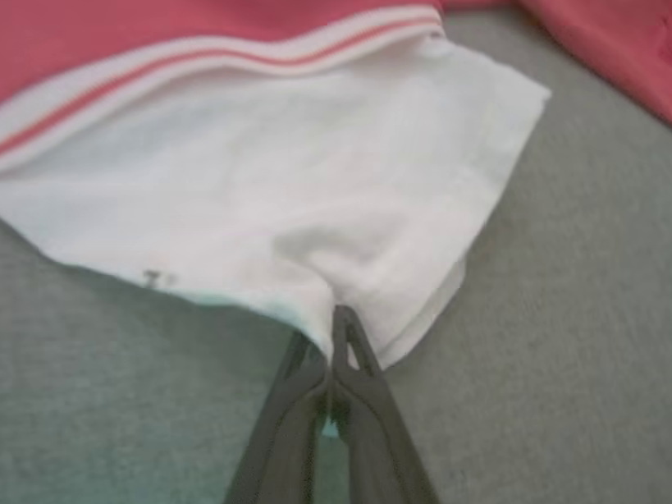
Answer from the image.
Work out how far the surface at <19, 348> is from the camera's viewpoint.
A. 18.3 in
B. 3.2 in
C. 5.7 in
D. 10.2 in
B. 3.2 in
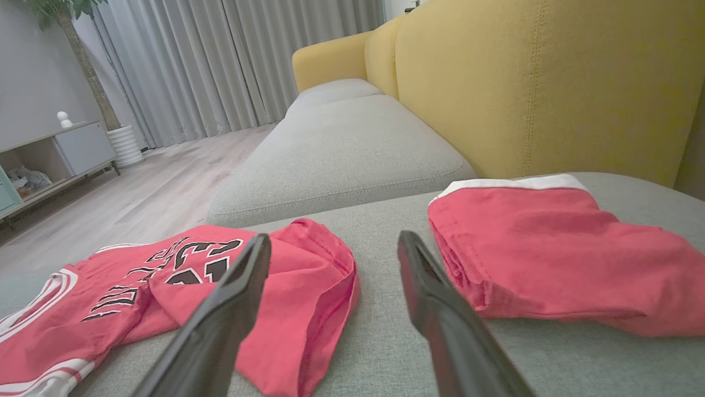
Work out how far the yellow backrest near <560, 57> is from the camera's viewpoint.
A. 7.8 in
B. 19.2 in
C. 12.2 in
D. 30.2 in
B. 19.2 in
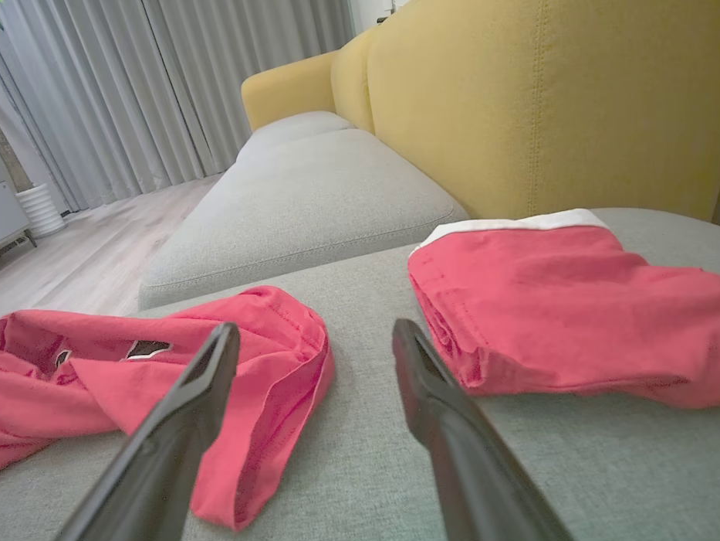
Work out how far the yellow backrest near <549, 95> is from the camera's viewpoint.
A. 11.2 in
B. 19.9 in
B. 19.9 in
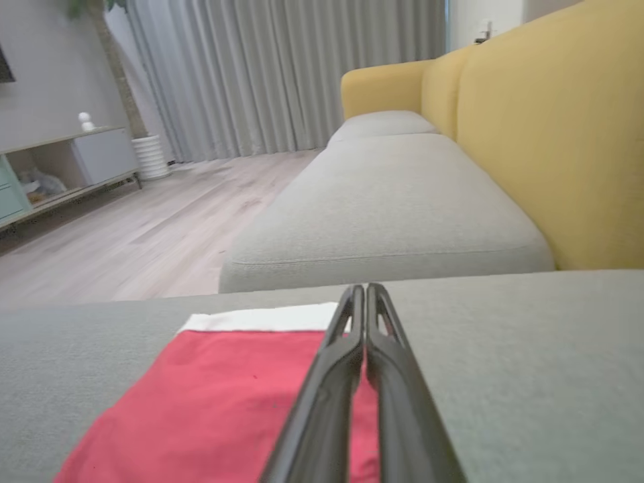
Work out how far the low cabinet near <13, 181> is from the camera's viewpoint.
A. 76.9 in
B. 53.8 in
A. 76.9 in
